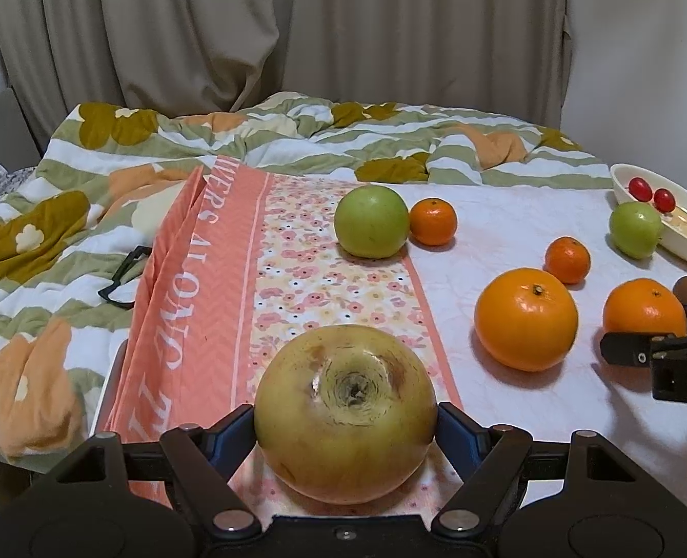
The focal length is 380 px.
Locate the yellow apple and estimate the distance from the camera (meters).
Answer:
[344, 413], 0.113 meters

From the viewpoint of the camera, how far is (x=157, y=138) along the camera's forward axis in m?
0.832

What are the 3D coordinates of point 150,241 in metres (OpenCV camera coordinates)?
(-0.341, -0.075, 0.620)

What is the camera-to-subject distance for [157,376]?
0.179 metres

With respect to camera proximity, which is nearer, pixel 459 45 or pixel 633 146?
pixel 633 146

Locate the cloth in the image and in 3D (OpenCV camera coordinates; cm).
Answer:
(296, 279), at (-3.2, 0.0, 25.6)

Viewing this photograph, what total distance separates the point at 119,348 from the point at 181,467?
0.114m

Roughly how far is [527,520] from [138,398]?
0.538 feet

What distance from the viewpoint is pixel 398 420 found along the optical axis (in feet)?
0.376

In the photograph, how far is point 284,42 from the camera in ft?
3.793

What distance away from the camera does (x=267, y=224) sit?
12.16 inches

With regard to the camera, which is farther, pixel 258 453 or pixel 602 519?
pixel 258 453

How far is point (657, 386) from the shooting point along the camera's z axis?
4.53 inches

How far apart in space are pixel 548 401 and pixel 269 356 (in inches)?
6.12

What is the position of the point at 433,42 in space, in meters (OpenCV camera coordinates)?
(0.330, -0.898, 1.213)

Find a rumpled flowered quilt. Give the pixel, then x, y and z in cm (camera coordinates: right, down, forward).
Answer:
(65, 212), at (-60.8, -16.5, 67.3)

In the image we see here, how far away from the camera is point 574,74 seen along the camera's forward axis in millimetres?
1110

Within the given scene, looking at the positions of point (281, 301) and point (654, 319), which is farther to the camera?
point (281, 301)

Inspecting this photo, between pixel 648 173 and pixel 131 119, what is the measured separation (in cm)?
110.1

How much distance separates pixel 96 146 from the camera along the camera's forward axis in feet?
2.651
